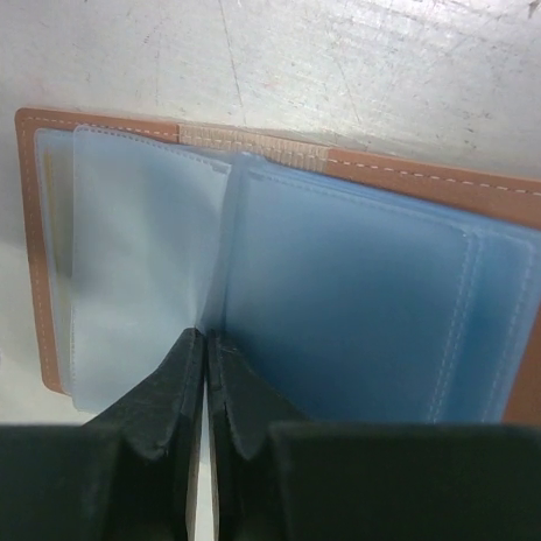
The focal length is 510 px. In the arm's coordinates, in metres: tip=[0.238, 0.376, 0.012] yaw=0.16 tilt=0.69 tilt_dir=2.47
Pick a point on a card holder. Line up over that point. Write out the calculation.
Card holder: pixel (378, 293)
Spot straight below the gripper: (213, 333)
Error right in the image ≈ 0.048 m
Error up in the image ≈ 0.027 m
Image right, in the arm's axes = (cos(yaw), sin(yaw)) = (cos(0.16), sin(0.16)) = (0.987, 0.159)
Image up, in the arm's axes = (-sin(yaw), cos(yaw)) = (-0.159, 0.987)
Move = error right · image right + error up · image up = 0.048 · (0.987, 0.159) + 0.027 · (-0.159, 0.987) = (0.043, 0.034) m
Goal = tip + move = (0.238, 0.376) + (0.043, 0.034) = (0.281, 0.410) m
Distance to move = √(0.043² + 0.034²) = 0.055 m
Lined up to begin with (within 0.02 m)? 0.055 ≥ 0.02, so no
